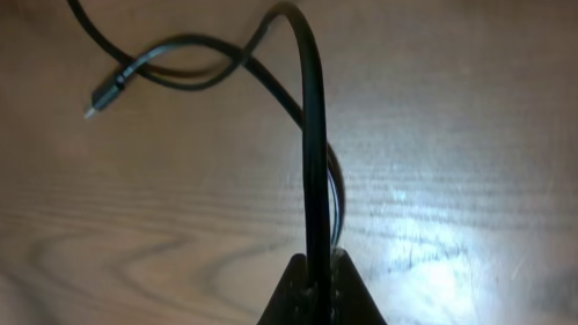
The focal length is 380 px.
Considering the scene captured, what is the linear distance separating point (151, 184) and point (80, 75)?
92mm

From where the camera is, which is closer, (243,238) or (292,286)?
(292,286)

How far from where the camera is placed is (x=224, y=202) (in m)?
0.265

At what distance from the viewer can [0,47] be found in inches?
11.72

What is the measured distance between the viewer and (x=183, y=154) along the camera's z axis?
26.4cm

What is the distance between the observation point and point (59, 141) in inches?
12.19

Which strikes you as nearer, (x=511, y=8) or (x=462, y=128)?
(x=511, y=8)

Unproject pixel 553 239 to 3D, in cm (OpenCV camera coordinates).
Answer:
(13.8, 4.1, 18.8)

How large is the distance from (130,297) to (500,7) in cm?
35.7

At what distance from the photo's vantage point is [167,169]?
0.900 feet

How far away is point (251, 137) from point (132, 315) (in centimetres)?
23.0

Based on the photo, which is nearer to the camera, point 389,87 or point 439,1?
point 439,1

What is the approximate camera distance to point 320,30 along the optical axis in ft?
0.649

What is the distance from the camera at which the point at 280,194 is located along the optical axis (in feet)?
0.801

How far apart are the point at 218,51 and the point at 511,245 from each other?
19.9cm

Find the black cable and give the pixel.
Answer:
(314,120)

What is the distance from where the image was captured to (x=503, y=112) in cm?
17.7

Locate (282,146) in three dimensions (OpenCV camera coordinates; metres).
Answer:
(-0.004, -0.010, 0.231)
